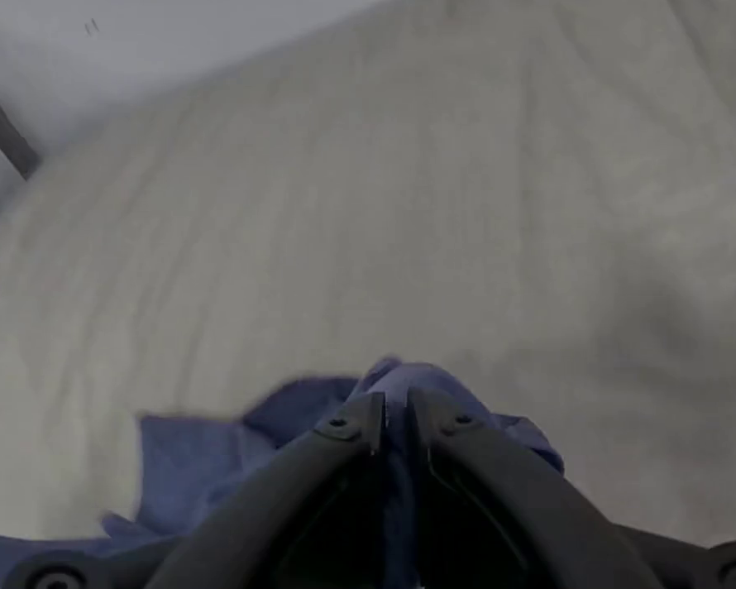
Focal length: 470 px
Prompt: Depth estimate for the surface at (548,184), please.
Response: 14.0 inches

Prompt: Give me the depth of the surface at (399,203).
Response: 16.8 inches

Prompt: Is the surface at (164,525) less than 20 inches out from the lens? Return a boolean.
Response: true

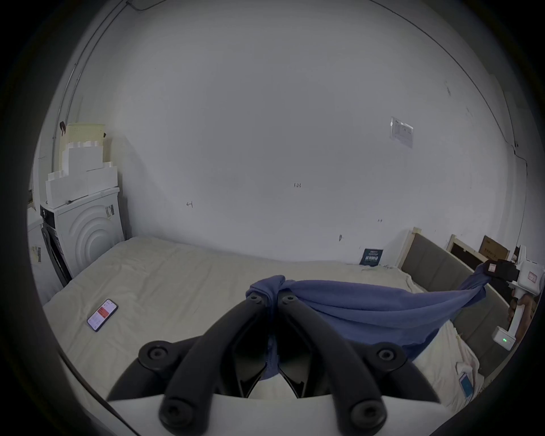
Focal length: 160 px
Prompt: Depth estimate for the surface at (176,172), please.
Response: 34.2 inches

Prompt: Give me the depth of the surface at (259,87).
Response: 27.9 inches

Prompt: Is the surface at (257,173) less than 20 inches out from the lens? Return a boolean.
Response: false

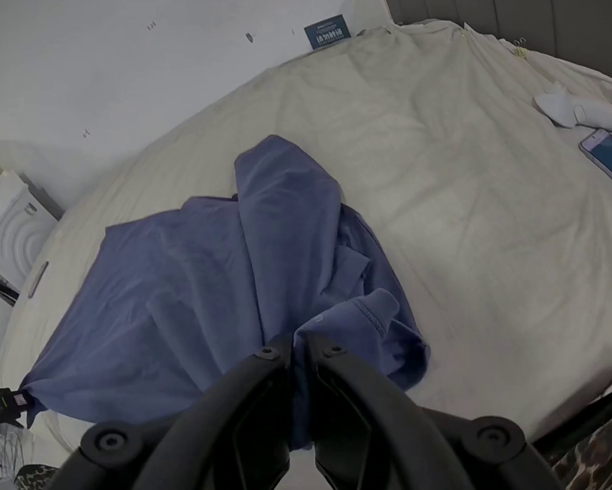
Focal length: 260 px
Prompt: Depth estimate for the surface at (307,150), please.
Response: 17.2 inches

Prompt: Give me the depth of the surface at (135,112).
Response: 39.8 inches

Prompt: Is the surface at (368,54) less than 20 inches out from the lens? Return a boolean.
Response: false

